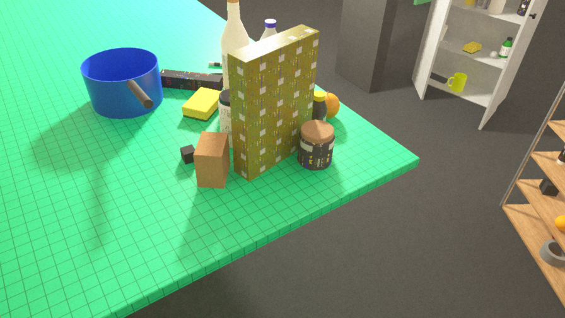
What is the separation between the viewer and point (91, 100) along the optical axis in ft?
3.653

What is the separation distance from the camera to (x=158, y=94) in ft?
3.791

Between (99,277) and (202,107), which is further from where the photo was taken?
(202,107)

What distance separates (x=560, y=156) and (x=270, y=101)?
141.7 cm

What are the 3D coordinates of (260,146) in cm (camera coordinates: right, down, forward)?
(-4.8, -2.8, 91.0)

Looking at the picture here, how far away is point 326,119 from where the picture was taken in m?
1.147

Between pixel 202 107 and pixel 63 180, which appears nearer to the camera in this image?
pixel 63 180

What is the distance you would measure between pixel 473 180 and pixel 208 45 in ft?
4.803

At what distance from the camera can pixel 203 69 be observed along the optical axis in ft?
4.404

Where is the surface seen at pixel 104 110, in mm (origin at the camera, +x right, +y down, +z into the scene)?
(-473, -129, 1105)

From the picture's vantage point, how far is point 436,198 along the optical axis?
1983 millimetres

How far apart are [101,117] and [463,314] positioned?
140.2cm

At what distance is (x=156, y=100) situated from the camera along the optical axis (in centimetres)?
115.0

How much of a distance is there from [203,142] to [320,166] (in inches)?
10.73

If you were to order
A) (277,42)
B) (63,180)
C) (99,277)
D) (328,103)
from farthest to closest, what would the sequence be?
(328,103), (63,180), (277,42), (99,277)

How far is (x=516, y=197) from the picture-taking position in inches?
79.04

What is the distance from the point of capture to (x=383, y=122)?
2457 millimetres

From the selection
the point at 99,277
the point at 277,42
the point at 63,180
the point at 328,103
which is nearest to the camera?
the point at 99,277

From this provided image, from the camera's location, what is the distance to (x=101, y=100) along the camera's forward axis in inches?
42.65

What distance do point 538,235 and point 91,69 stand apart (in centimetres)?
187.7

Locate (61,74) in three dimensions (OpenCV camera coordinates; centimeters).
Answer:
(-68.9, -26.4, 129.1)

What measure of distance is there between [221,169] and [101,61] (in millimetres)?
568

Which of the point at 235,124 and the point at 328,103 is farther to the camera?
the point at 328,103
